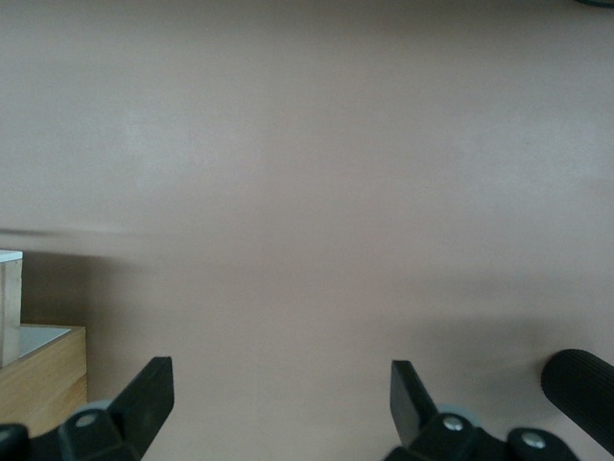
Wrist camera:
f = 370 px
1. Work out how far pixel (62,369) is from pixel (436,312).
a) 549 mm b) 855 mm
a
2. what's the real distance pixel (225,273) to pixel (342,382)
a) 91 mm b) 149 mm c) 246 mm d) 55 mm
c
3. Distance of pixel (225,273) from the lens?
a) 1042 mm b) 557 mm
b
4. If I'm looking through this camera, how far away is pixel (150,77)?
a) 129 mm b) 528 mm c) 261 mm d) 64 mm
b
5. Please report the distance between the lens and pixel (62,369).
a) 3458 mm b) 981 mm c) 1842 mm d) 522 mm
d
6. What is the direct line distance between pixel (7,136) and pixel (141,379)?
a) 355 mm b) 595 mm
b
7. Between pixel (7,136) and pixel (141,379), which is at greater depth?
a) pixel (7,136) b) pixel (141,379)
a
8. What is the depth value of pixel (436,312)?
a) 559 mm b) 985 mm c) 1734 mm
a
